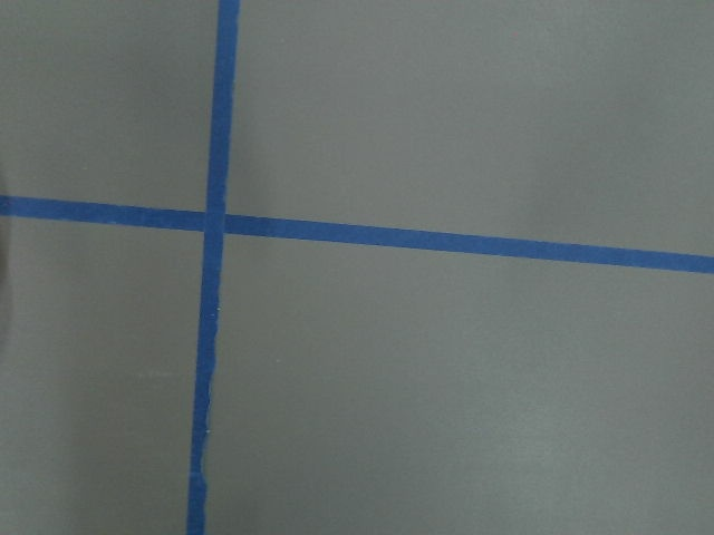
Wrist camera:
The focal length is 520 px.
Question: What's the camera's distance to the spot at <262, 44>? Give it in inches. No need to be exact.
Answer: 10in

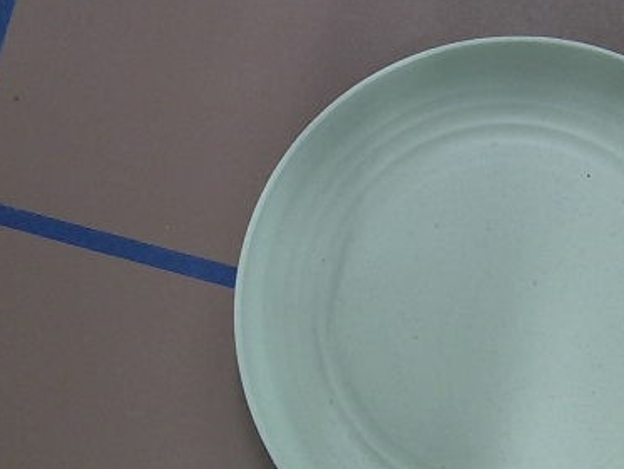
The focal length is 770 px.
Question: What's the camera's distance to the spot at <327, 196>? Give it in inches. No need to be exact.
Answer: 13in

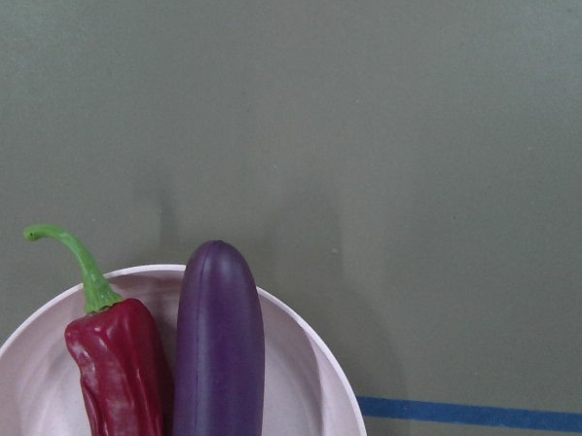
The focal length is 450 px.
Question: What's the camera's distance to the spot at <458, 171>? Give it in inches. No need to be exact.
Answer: 10in

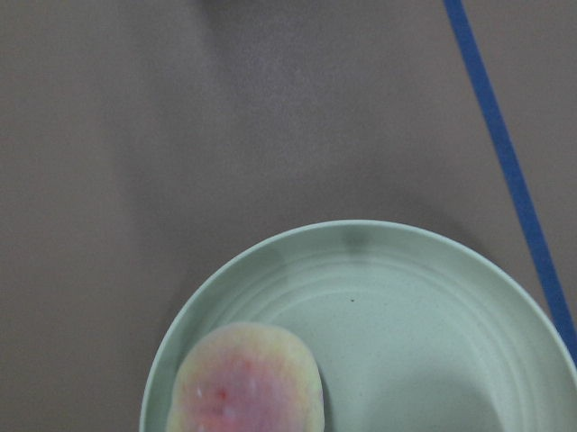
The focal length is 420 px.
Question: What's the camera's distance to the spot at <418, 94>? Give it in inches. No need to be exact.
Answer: 9in

